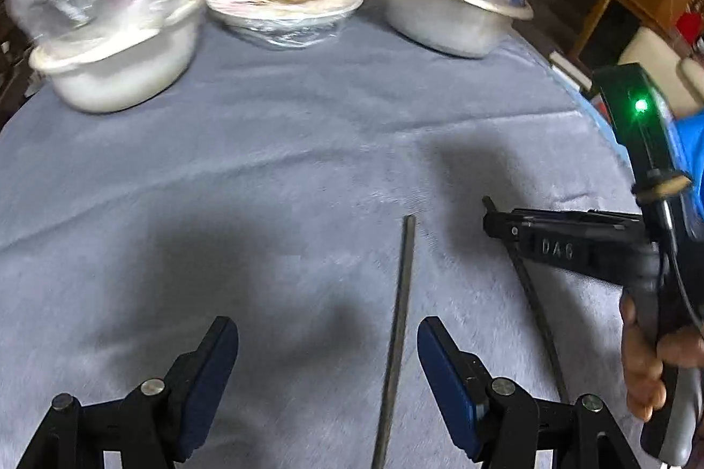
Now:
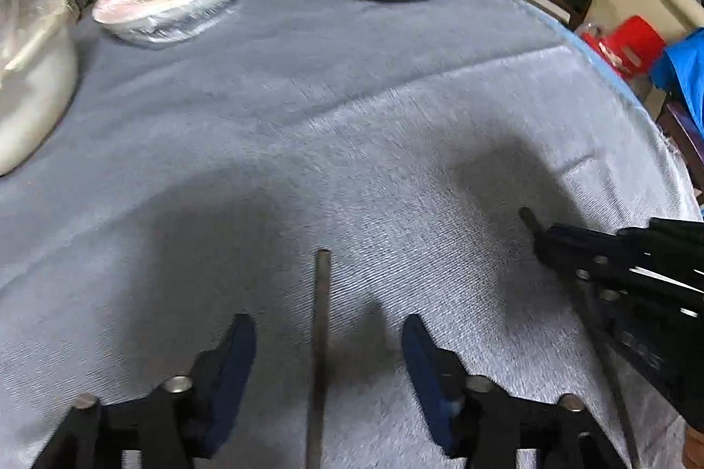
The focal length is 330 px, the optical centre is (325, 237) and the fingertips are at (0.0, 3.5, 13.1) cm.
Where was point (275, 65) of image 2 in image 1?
[370, 87]
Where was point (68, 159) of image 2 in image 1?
[186, 115]
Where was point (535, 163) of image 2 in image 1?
[543, 192]
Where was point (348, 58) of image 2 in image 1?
[423, 94]
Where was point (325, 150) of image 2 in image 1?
[408, 154]
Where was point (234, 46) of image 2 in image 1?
[337, 64]
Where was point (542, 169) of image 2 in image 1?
[547, 197]
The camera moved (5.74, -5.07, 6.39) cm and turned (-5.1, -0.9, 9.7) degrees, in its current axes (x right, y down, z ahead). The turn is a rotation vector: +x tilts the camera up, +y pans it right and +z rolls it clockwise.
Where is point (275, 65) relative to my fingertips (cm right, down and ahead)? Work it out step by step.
Match in image 1: (370, 87)
Lens distortion: too large to triangulate
Estimated depth ≈ 21.4 cm
Right of the camera ≈ -3.6 cm
Down from the camera ≈ -12.5 cm
From the fingertips = (right, down, depth) - fingertips = (-3.6, -12.5, 21.4) - (0.0, 3.5, 13.1) = (-3.6, -16.0, 8.3) cm
Between the fingers? no
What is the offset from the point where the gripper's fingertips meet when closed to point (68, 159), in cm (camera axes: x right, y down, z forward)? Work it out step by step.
Match in image 1: (186, 115)
Lens distortion: too large to triangulate
Estimated depth ≈ 18.3 cm
Right of the camera ≈ -19.0 cm
Down from the camera ≈ -5.7 cm
From the fingertips = (right, down, depth) - fingertips = (-19.0, -5.7, 18.3) - (0.0, 3.5, 13.1) = (-19.0, -9.2, 5.2) cm
Between the fingers? no
